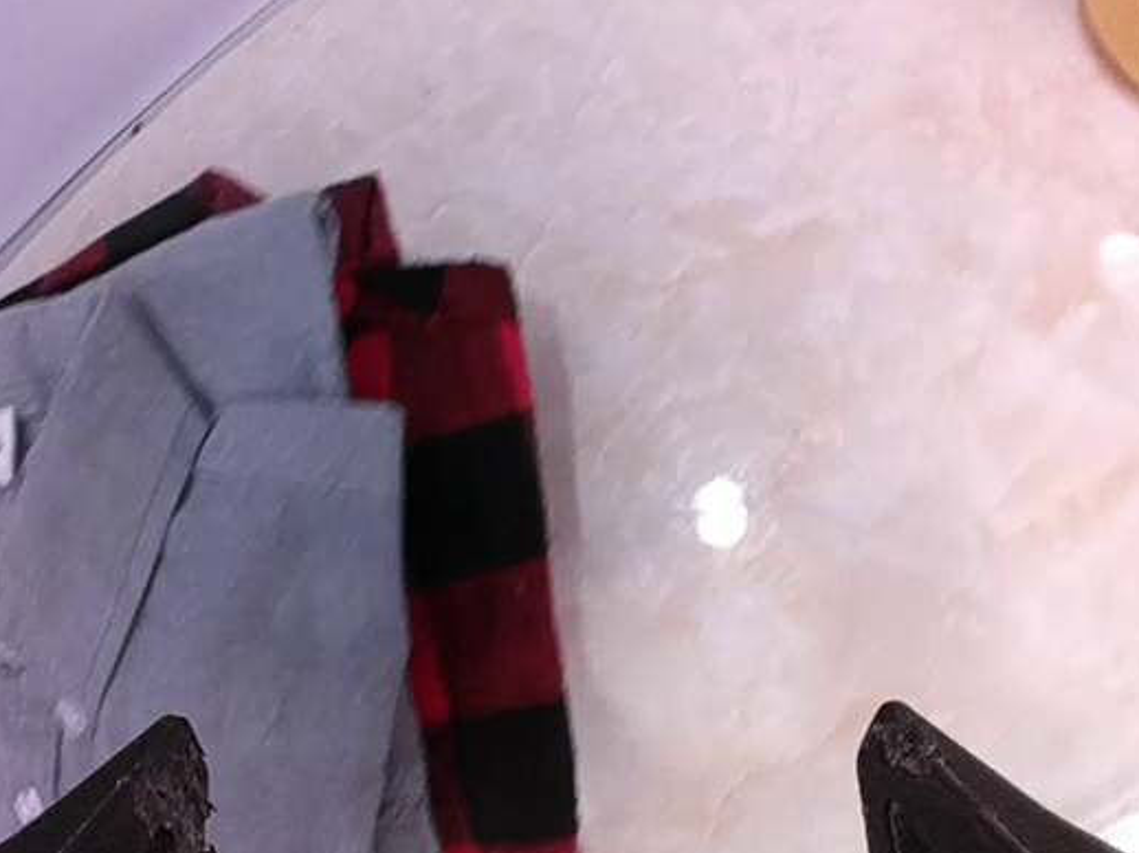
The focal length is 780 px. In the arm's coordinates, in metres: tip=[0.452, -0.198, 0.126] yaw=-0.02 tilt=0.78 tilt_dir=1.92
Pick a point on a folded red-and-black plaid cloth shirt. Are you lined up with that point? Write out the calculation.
Folded red-and-black plaid cloth shirt: at (471, 508)
Spot straight below the gripper: (673, 661)
Offset right in the picture: about -0.046 m
Offset up in the picture: about 0.043 m
Picture right, in the arm's axes = (cos(yaw), sin(yaw)) = (cos(-0.02), sin(-0.02)) = (1.000, -0.020)
Picture up, in the arm's axes = (-sin(yaw), cos(yaw)) = (0.020, 1.000)
Move = offset right * picture right + offset up * picture up = -0.046 * (1.000, -0.020) + 0.043 * (0.020, 1.000) = (-0.045, 0.044) m
Target = tip + move = (0.452, -0.198) + (-0.045, 0.044) = (0.407, -0.154) m
Length of the move = sqrt((-0.045)^2 + 0.044^2) = 0.063 m
Lined up (within 0.02 m)? 0.063 >= 0.02, so no
